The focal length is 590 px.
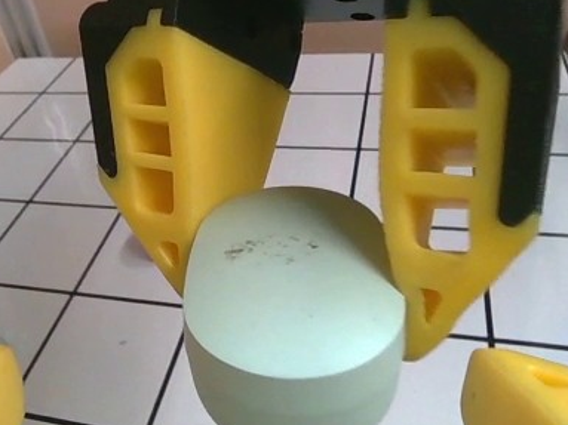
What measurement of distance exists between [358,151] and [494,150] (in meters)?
0.458

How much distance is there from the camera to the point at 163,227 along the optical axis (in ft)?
0.424

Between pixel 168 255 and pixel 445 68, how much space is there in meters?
0.072

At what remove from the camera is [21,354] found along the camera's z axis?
0.410m

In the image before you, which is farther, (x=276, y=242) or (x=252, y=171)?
(x=252, y=171)

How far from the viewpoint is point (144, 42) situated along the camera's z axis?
115 millimetres

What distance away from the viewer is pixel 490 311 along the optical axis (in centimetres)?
40.5

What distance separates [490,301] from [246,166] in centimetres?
31.6

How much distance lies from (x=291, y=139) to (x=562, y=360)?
303mm

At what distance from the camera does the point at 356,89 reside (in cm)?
63.2

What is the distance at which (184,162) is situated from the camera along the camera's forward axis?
0.122m

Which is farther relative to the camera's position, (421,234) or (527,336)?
(527,336)

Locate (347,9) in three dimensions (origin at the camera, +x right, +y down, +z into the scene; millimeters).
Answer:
(17, -53, 152)

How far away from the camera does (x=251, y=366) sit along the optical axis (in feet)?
0.307

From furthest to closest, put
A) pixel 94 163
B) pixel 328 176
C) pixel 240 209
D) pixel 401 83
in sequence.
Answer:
pixel 94 163 > pixel 328 176 > pixel 240 209 > pixel 401 83

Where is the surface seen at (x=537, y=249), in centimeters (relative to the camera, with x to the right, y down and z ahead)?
(18.2, 2.6, 44.2)

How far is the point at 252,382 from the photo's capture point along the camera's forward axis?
9.4 cm
